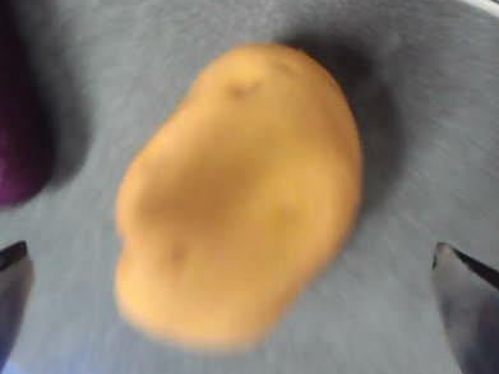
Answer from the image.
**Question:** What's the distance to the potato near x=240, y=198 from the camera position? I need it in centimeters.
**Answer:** 14.8 centimeters.

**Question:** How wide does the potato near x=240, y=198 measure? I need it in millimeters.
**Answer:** 60 millimeters.

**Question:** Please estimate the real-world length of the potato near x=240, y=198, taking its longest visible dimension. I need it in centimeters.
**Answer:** 8.9 centimeters.

